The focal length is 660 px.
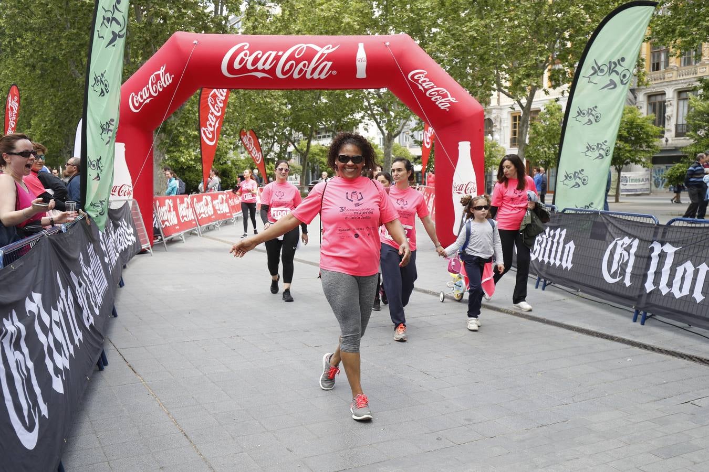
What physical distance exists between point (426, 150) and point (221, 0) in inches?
386

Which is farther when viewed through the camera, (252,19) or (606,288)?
(252,19)

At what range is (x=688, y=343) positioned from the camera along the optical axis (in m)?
6.45

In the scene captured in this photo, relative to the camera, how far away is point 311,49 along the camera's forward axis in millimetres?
11836

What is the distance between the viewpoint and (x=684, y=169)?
31484mm

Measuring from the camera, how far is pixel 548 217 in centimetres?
816

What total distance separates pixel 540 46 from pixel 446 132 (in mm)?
12434

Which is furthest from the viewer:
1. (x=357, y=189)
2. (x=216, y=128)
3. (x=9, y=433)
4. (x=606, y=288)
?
(x=216, y=128)

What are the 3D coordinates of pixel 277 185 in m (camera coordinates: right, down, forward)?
(-1.08, -0.70, 9.25)

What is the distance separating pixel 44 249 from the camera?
4.00m

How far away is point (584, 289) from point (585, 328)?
4.91 ft

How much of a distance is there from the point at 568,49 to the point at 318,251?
14891mm

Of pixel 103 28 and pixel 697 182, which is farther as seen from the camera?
pixel 697 182

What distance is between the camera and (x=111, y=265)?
8.00m

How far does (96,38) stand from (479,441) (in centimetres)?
521

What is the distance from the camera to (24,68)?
30109 millimetres

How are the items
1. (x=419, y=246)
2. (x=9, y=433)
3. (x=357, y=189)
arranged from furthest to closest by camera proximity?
(x=419, y=246) > (x=357, y=189) > (x=9, y=433)

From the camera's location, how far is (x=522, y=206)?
8.09m

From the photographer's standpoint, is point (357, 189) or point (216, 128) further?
point (216, 128)

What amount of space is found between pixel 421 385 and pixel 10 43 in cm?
2938

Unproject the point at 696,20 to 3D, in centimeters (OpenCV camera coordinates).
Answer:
(983, -619, 1903)

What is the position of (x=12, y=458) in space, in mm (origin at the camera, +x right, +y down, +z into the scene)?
(-1398, 912, 2711)

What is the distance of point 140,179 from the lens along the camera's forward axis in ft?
43.7
